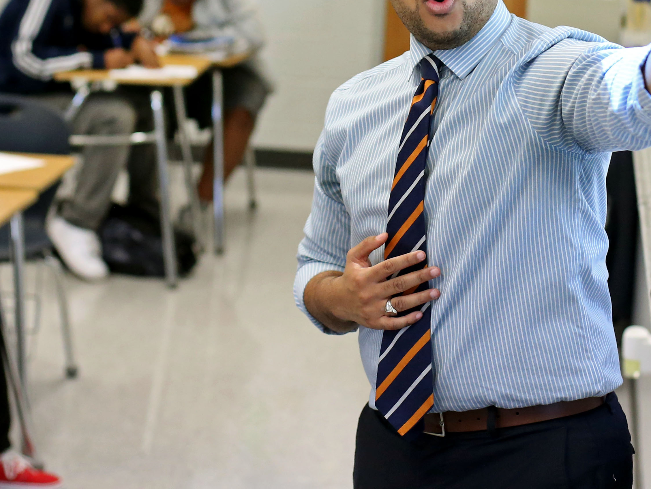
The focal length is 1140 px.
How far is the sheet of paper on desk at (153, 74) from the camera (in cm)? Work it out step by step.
Edges: (108, 75), (198, 73)
Real span ≈ 31.6 cm
Apparent span = √((198 − 108)² + (75 − 73)²) = 90 px
Depth = focal length × real span / apparent span = 1140 × 31.6 / 90 = 400.3 cm
